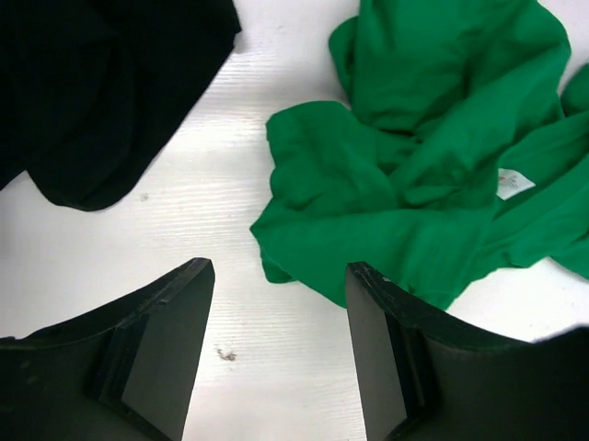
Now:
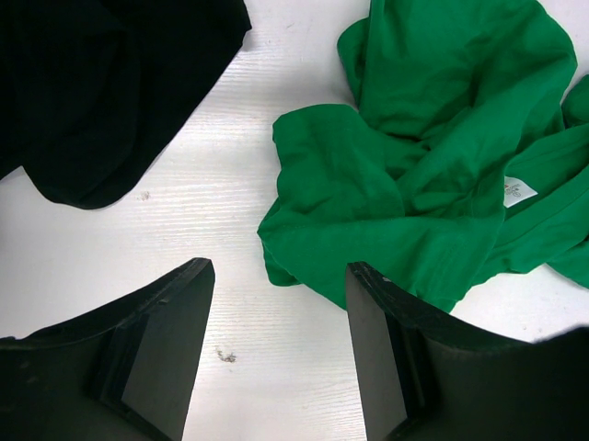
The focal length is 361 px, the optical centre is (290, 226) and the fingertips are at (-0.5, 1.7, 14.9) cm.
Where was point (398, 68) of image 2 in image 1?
[388, 63]
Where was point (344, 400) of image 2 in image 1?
[346, 398]
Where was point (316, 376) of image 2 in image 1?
[316, 374]
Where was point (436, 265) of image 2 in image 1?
[426, 257]
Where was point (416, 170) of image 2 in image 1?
[407, 163]
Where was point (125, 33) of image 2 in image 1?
[117, 39]
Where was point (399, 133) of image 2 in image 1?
[392, 128]
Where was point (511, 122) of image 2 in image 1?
[501, 113]
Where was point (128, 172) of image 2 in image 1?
[126, 174]
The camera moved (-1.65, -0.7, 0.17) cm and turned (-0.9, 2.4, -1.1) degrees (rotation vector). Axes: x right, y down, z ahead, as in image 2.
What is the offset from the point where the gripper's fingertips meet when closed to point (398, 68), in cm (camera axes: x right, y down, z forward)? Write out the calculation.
In image 1: (388, 63)
Lens distortion: small
Without the rotation = (388, 63) rotated by (0.9, -2.4, 1.1) degrees = (376, 60)
Shift in x = 376 - 398 = -22 px
Pixels from centre = 376 - 290 = 86 px
Depth = (focal length * move right - pixels from centre * move ahead) / shift = (361 * (-1.65) - 86 * 0.17) / (-22) = (-595.65 - 14.62) / (-22) = -610.27 / (-22) = 27.7 cm
Right of the camera: about 8.4 cm
Down from the camera: about -12.3 cm
Offset = (right, down, depth) - fingertips = (8.4, -12.3, 27.7) - (-0.5, 1.7, 14.9) = (8.9, -14.0, 12.8) cm
Would closing now pinch that exact spot? no
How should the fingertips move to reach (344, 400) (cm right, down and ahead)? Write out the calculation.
In image 1: (346, 398)
Lens distortion: small
Without the rotation = (346, 398) rotated by (0.9, -2.4, 1.1) degrees = (327, 391)
Shift in x = 327 - 344 = -17 px
Pixels from centre = 327 - 290 = 37 px
Depth = (focal length * move right - pixels from centre * move ahead) / shift = (361 * (-1.65) - 37 * 0.17) / (-17) = (-595.65 - 6.29) / (-17) = -601.94 / (-17) = 35.4 cm
Right of the camera = (x - centre x) * depth / focal length = (344 - 290) * 35.4 / 361 = 5.3 cm
Down from the camera = (y - centre y) * depth / focal length = (400 - 226) * 35.4 / 361 = 17.1 cm
Offset = (right, down, depth) - fingertips = (5.3, 17.1, 35.4) - (-0.5, 1.7, 14.9) = (5.8, 15.4, 20.5) cm
Would closing now pinch that exact spot? no
